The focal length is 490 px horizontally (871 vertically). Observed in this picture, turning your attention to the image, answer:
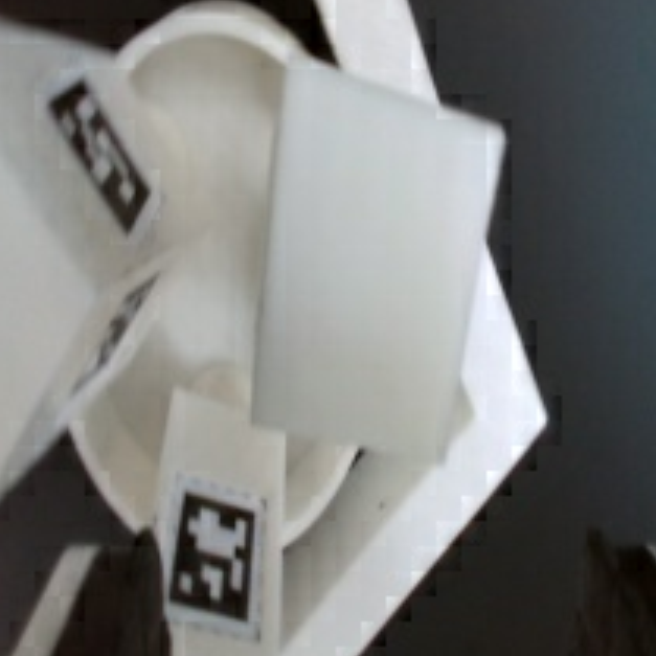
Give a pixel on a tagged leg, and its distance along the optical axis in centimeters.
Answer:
[215,541], 13.8 centimeters

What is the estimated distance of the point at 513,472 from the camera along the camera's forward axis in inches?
8.51

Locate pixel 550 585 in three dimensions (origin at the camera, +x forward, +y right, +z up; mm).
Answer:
(233, 105, -68)

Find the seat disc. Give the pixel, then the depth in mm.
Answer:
[180,95], 160 mm

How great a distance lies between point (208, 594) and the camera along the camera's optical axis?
0.429 feet

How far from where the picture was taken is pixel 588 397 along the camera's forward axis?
212 millimetres

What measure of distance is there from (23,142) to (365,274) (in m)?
0.06

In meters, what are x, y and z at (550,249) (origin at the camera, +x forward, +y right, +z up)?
(0.195, 0.088, 0.018)

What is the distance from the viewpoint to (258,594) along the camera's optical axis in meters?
0.14

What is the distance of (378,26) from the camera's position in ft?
0.46

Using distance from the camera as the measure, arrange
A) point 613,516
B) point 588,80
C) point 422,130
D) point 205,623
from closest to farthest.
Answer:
point 422,130 → point 205,623 → point 588,80 → point 613,516

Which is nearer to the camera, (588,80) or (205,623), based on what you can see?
(205,623)

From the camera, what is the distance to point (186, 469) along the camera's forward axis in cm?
14.6

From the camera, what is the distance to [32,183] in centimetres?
8.3

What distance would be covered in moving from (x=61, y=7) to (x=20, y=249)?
9.7cm

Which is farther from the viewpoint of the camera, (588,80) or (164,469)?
(588,80)

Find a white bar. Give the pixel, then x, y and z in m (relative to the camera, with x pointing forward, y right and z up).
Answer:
[481,466], at (0.175, 0.055, -0.028)

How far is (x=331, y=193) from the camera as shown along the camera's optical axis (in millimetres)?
80

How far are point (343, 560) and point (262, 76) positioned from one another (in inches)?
3.92

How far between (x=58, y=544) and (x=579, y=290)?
0.711 feet
